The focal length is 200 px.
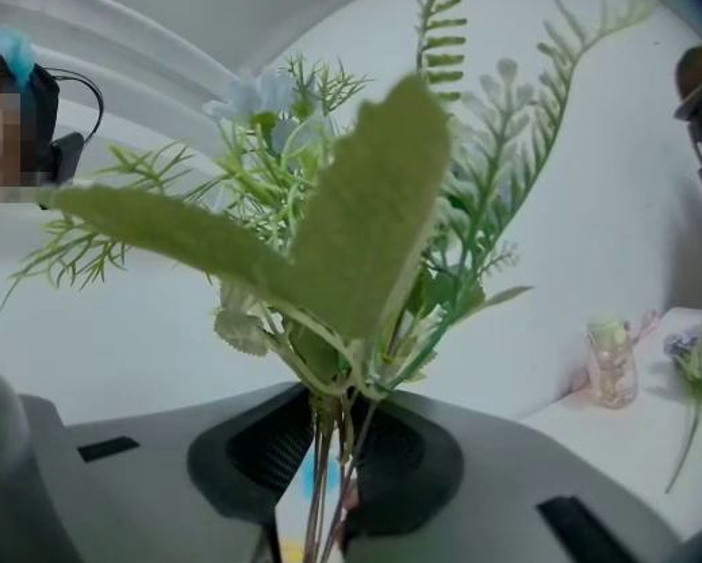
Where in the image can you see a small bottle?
[612,362]

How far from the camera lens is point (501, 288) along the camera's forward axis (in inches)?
15.26

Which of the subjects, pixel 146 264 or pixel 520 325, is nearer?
pixel 520 325

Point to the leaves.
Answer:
(360,228)

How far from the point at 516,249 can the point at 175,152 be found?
1114 mm

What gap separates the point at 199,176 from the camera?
69.8 cm

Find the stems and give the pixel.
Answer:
(318, 479)

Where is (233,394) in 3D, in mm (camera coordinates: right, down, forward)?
(-355, 350, 523)

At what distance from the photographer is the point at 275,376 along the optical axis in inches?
24.74

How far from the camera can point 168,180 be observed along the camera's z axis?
58.4 centimetres

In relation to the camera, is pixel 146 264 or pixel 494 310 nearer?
pixel 494 310

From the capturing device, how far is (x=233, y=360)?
23.11 inches

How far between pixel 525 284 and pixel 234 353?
2.718ft

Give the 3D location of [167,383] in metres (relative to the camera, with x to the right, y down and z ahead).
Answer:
(-0.473, 0.271, 0.382)

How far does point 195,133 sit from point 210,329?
706mm

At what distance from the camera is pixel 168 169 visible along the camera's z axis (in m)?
0.559

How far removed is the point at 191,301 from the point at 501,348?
2.869 ft

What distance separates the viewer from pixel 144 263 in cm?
46.5

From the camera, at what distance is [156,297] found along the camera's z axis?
464 mm
